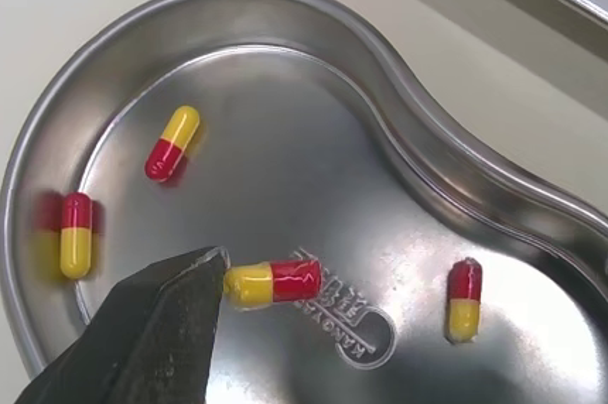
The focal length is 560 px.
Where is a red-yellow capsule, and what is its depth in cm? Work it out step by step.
Pixel: (167, 154)
Endpoints: (155, 180), (191, 108)
Apparent size = √((191 − 155)² + (180 − 108)²) = 80 px
Actual size ≈ 2.2 cm
Depth = focal length × actual size ÷ apparent size = 560 × 2.2 ÷ 80 = 15.4 cm
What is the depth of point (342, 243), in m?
0.145
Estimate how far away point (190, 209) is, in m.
0.152
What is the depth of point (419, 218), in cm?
14.5
